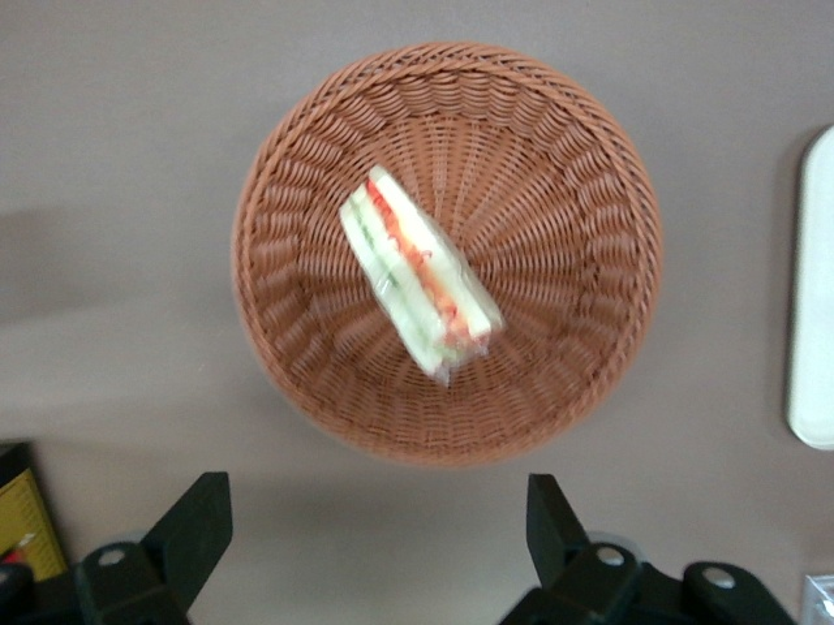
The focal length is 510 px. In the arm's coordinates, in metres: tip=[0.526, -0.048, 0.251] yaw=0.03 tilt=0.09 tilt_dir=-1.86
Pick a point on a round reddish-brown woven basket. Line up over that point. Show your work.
Round reddish-brown woven basket: at (525, 169)
Where the gripper would land: (404, 352)
Offset right in the picture ~ 0.084 m
Offset up in the picture ~ 0.106 m
Picture right, in the arm's axes = (cos(yaw), sin(yaw)) = (cos(0.03), sin(0.03)) = (1.000, 0.030)
Picture up, in the arm's axes = (-sin(yaw), cos(yaw)) = (-0.030, 1.000)
Move = offset right * picture right + offset up * picture up = 0.084 * (1.000, 0.030) + 0.106 * (-0.030, 1.000) = (0.081, 0.109) m
Target = tip + move = (0.526, -0.048) + (0.081, 0.109) = (0.607, 0.061) m
Length of the move = sqrt(0.081**2 + 0.109**2) = 0.136 m
Lined up before the move (within 0.02 m)? 0.136 >= 0.02, so no
